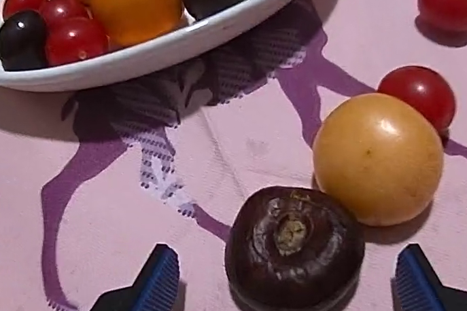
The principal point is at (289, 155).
where is the chestnut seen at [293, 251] relative to the camera? answer as x, y, z in millimetres, using x right, y up, z forward.
(2, -29, 117)
